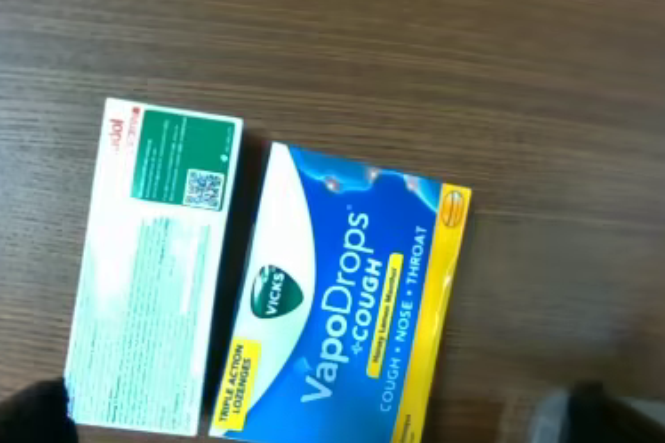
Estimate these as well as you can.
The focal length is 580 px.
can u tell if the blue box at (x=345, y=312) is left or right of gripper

right

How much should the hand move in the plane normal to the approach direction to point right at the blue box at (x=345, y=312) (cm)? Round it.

right: 1 cm and down: 6 cm

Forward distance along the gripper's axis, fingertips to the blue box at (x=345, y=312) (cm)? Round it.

11 cm

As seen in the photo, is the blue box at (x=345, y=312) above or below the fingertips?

above

